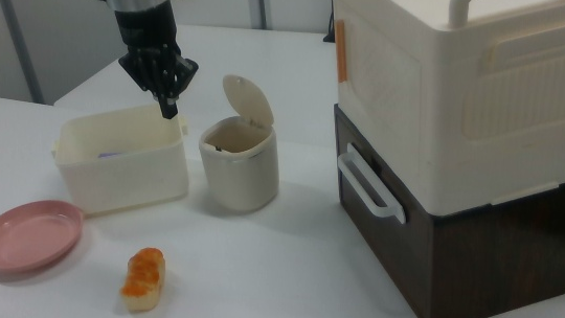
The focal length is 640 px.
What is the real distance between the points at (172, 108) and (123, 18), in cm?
15.6
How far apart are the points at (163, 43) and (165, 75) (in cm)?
5.7
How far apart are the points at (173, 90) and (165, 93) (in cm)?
1.7
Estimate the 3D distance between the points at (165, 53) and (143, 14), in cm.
6.2
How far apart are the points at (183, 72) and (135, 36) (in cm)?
7.9
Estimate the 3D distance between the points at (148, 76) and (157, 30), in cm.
8.5
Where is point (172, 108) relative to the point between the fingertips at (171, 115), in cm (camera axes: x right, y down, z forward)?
0.4, -0.9, -2.2
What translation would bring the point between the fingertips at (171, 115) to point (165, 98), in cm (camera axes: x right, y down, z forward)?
-0.4, -2.2, -2.9
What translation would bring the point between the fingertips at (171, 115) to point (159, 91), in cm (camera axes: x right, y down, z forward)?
-1.3, -3.2, -2.9
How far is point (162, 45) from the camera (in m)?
0.85
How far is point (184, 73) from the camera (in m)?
0.85
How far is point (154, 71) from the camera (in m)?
0.88
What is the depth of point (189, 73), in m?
0.86
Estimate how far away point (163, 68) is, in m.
0.87
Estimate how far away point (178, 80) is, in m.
0.87
